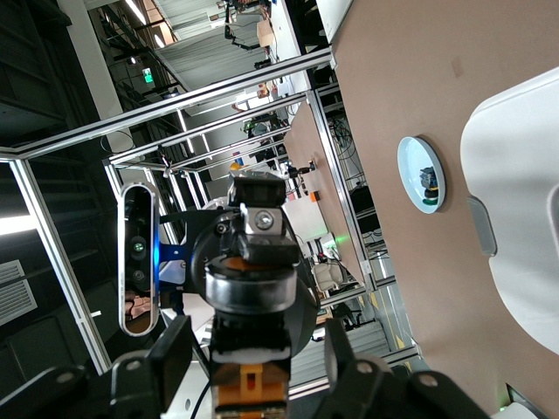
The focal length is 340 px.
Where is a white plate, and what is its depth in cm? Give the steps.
Pixel: (416, 154)
Edges: (412, 137), (431, 213)
Span in the image = sqrt((431 - 412)**2 + (213 - 137)**2) = 78 px
Physical span ~ 17.7 cm
Distance = focal length * physical span / span in the image = 340 * 17.7 / 78 = 77.2 cm
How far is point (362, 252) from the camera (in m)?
1.922
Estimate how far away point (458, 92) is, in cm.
56.1
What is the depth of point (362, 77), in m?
0.969
